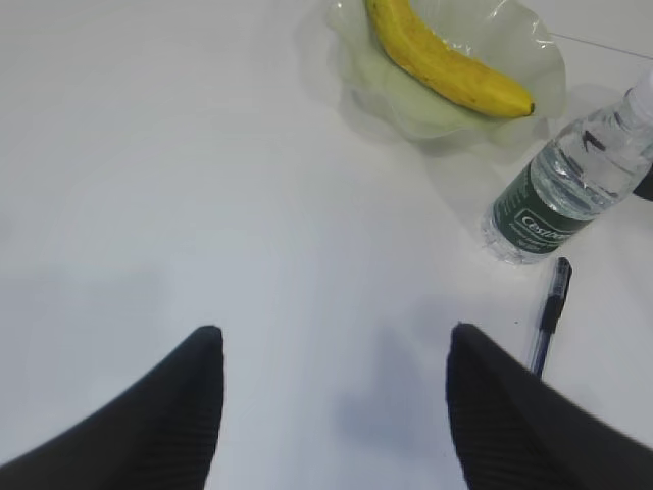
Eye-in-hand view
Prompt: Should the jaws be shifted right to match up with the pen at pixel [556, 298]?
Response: Yes

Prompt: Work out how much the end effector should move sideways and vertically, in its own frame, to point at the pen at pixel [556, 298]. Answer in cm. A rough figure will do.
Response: 17 cm right, 12 cm down

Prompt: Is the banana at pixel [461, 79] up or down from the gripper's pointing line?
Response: Up

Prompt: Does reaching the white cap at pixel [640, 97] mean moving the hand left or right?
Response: Right

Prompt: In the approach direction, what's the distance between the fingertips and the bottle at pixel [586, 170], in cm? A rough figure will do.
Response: Around 20 cm

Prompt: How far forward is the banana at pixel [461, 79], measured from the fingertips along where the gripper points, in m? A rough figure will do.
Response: Around 0.37 m

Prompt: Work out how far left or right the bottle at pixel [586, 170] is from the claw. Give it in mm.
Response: 155 mm right

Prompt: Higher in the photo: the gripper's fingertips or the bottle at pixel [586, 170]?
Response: The bottle at pixel [586, 170]

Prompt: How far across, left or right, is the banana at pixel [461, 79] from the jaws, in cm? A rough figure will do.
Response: 12 cm right

